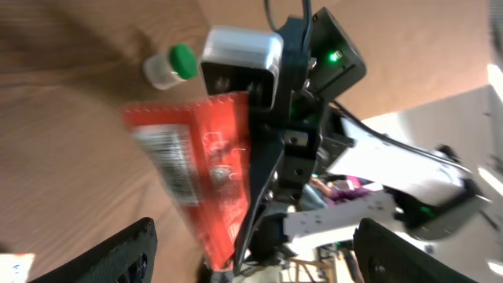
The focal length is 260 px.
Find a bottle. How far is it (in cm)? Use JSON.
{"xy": [170, 67], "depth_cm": 47.3}
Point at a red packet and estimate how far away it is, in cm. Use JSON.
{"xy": [192, 136], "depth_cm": 7.7}
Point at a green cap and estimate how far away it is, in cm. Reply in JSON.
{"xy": [181, 56], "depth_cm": 47.5}
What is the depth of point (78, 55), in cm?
36.7
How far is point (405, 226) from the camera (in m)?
0.368
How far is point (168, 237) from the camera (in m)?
0.430
